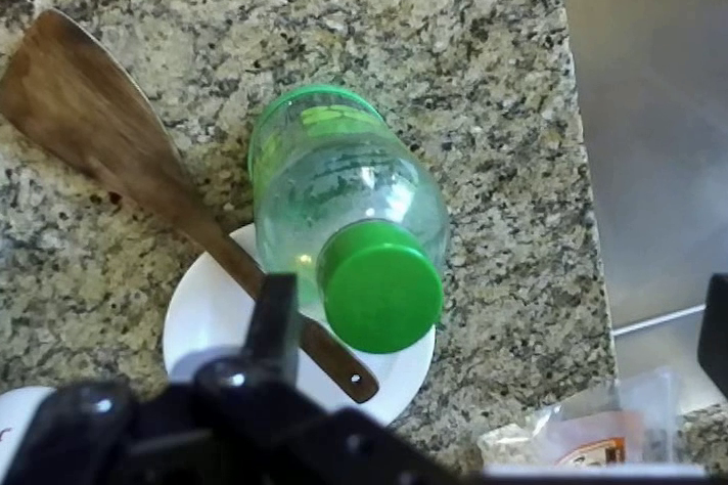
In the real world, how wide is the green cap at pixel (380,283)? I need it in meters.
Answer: 0.040 m
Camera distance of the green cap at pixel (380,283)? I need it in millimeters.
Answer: 255 mm
